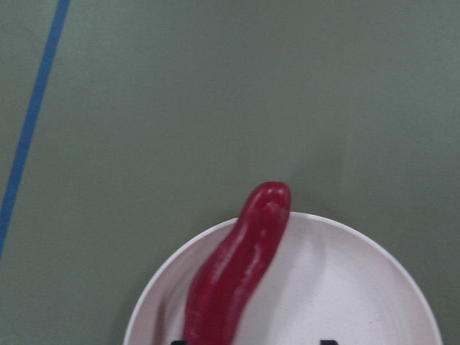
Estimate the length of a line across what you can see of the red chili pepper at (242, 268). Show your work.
Actual size ≈ 3.3 cm
Endpoints: (211, 254), (261, 278)
Size in pixels = √((261 − 211)² + (278 − 254)²) = 55 px
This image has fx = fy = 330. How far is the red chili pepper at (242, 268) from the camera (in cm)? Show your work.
Depth = focal length × actual size / size in pixels = 330 × 3.3 / 55 = 19.8 cm
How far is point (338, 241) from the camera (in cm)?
21.5
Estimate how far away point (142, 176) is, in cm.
25.0
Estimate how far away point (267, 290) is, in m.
0.23
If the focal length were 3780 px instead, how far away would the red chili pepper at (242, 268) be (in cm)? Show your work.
Depth = focal length × actual size / size in pixels = 3780 × 3.3 / 55 = 226.8 cm
